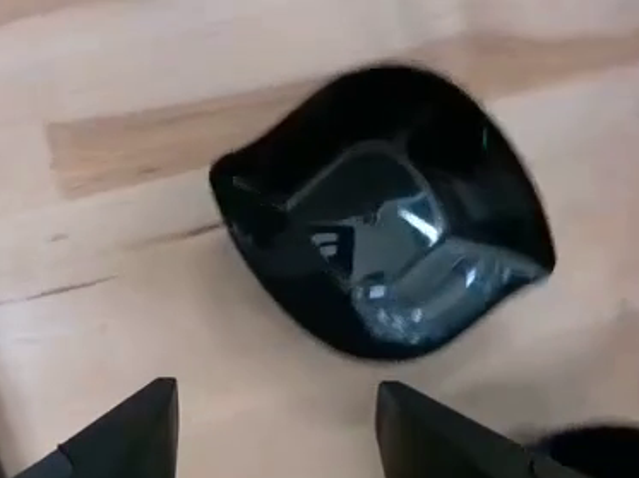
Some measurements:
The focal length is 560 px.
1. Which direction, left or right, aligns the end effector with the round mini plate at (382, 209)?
Right, that's it.
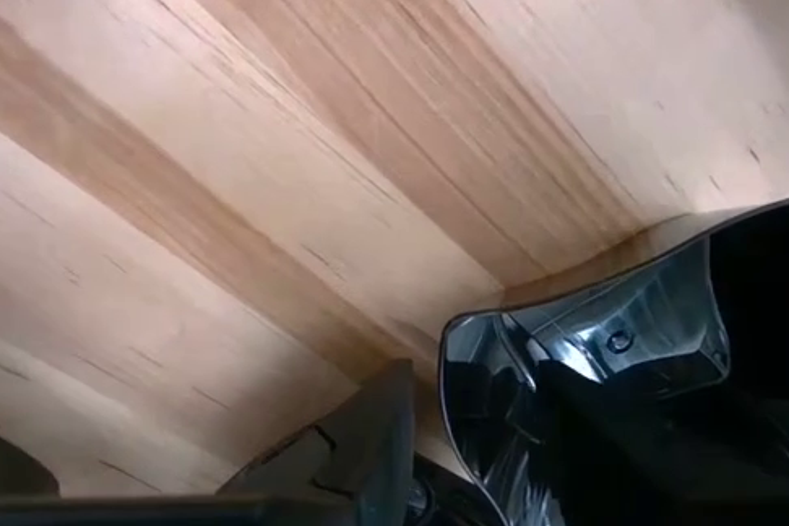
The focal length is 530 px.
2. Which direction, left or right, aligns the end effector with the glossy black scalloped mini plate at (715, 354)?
Right, that's it.
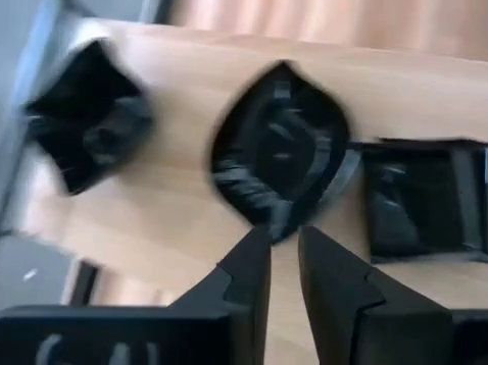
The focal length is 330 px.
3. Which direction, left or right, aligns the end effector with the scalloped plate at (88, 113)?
Left, that's it.
